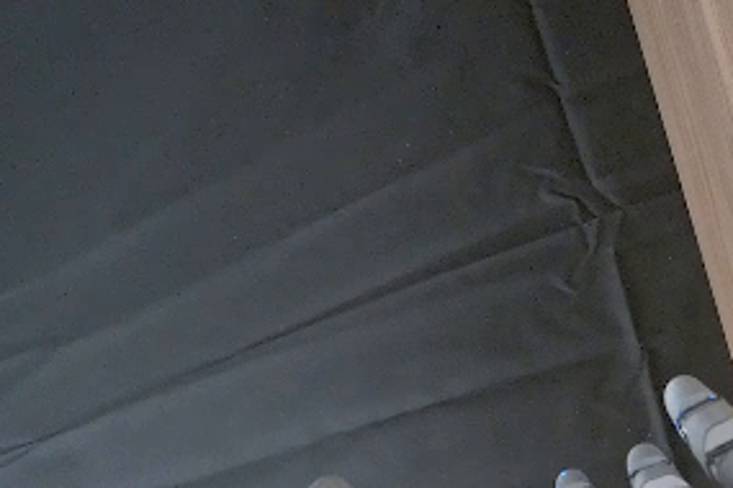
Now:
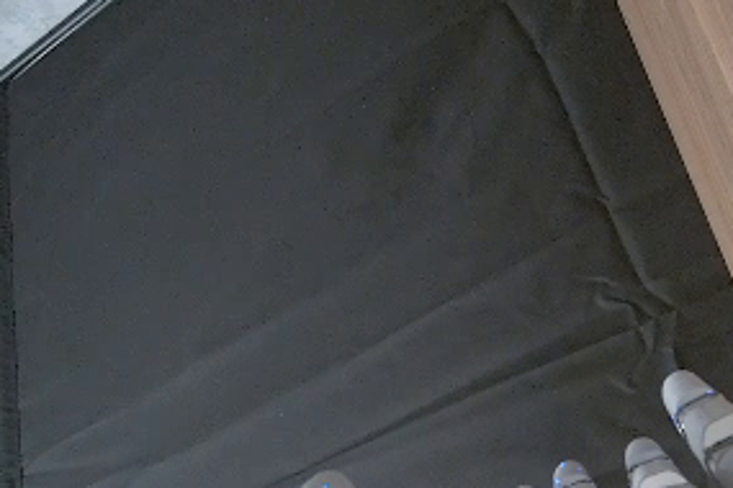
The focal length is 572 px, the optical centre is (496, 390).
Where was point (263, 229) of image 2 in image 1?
[185, 90]
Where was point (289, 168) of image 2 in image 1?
[214, 21]
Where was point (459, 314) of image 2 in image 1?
[398, 200]
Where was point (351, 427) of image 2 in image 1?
[281, 313]
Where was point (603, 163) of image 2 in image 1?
[557, 44]
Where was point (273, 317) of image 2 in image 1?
[198, 190]
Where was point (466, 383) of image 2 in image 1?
[404, 274]
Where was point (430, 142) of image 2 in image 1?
[373, 4]
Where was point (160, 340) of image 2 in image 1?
[71, 208]
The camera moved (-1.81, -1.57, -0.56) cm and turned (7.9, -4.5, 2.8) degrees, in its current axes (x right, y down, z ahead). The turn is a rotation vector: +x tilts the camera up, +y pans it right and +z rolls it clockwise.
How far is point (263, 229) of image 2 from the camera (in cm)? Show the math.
In image 1: (185, 90)
Lens distortion: small, but non-square pixels can throw off triangulation
Estimated depth ≈ 66.3 cm
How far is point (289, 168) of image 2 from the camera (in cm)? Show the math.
In image 1: (214, 21)
Lens distortion: small, but non-square pixels can throw off triangulation
Estimated depth ≈ 66.8 cm
